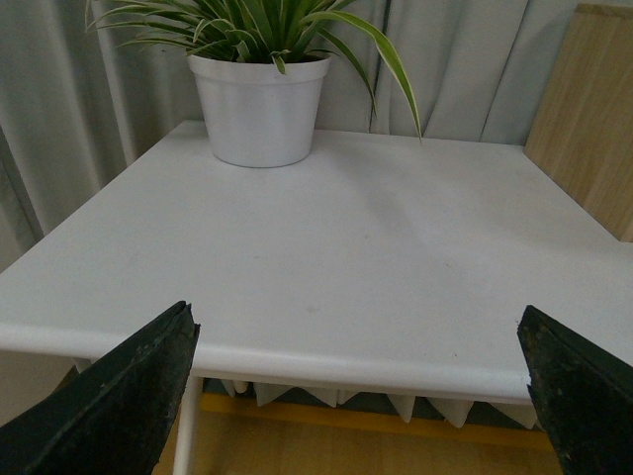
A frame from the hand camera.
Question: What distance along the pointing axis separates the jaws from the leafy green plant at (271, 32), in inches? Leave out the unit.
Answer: 15.7

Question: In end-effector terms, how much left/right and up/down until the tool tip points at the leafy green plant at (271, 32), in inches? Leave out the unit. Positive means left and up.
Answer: (2.3, 2.1)

